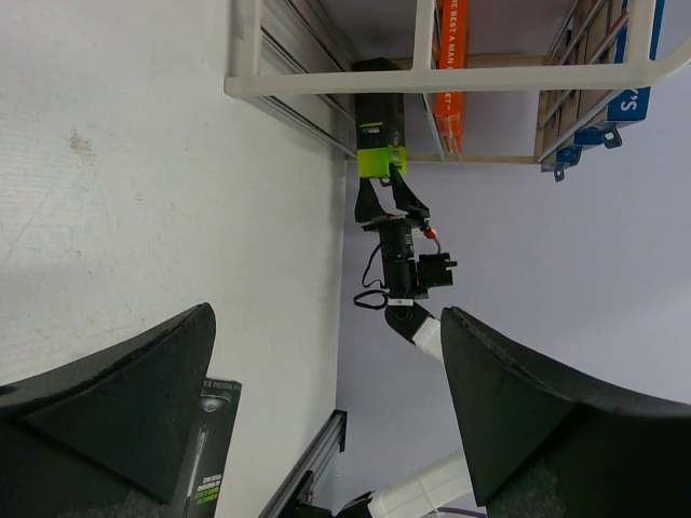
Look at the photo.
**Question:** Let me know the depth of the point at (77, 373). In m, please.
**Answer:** The camera is 0.085 m from the point at (77, 373).

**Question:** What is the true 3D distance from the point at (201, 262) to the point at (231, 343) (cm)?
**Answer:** That's roughly 11.0 cm.

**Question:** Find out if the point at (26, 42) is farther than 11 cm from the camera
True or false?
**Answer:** True

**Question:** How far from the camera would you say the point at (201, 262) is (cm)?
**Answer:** It's roughly 39.7 cm from the lens.

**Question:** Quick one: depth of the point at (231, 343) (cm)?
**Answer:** It's roughly 46.2 cm from the lens.

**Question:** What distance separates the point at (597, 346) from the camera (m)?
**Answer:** It's roughly 0.811 m from the lens.

